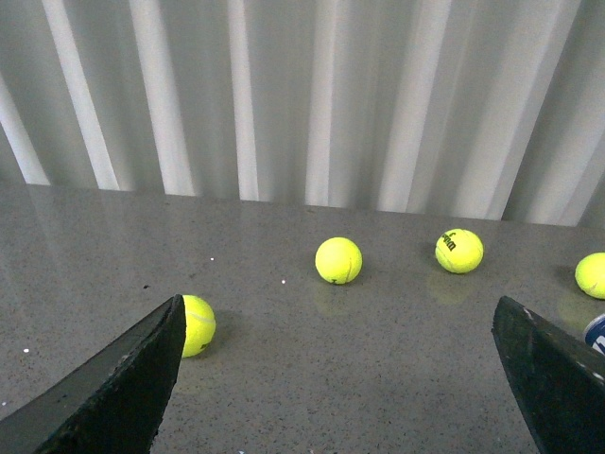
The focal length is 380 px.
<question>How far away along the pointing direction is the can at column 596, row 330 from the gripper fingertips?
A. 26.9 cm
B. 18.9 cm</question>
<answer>B</answer>
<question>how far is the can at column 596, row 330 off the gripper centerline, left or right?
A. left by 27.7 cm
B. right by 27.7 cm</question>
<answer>B</answer>
